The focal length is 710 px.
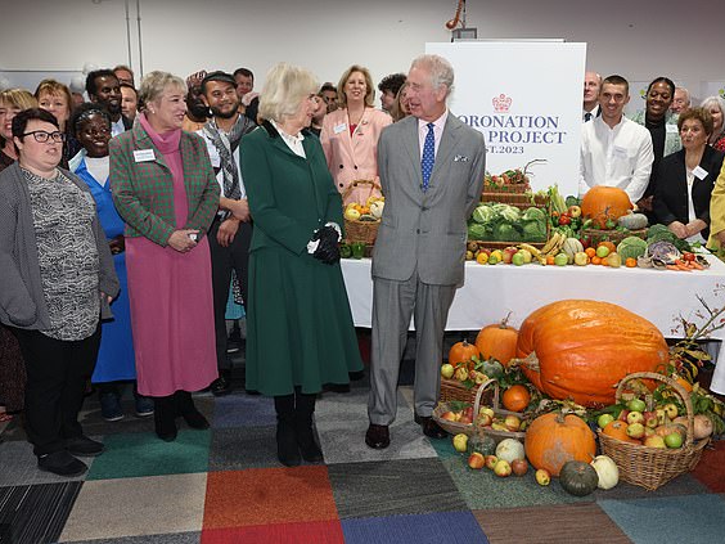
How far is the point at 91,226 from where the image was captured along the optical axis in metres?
2.99

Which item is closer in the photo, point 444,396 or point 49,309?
point 49,309

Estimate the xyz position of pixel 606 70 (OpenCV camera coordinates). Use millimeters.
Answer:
(3488, -2890, 10198)

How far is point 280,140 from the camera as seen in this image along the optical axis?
2.83 m

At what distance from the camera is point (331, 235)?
2.84 m

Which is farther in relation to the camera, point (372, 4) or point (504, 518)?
point (372, 4)

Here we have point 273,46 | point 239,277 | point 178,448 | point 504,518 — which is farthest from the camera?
point 273,46

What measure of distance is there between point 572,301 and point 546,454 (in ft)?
2.59

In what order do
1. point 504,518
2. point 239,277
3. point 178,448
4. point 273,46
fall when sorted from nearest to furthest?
point 504,518, point 178,448, point 239,277, point 273,46

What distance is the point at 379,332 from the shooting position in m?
3.19

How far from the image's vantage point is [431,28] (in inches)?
389

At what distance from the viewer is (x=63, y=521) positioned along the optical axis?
8.75 feet

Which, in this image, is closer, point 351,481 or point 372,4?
point 351,481

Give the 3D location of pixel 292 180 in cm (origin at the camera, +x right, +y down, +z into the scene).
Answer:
(-28, -36, 285)

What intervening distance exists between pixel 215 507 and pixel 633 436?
169 centimetres

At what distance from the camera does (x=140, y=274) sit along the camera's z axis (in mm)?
3170

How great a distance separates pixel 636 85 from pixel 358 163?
6929 mm

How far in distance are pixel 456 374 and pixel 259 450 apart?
3.41ft

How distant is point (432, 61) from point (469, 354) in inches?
59.3

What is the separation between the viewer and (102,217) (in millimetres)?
3342

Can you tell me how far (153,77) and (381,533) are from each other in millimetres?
2097

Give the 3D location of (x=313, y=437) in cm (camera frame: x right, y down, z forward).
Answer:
(-22, 75, 321)

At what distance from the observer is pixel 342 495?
2844 millimetres
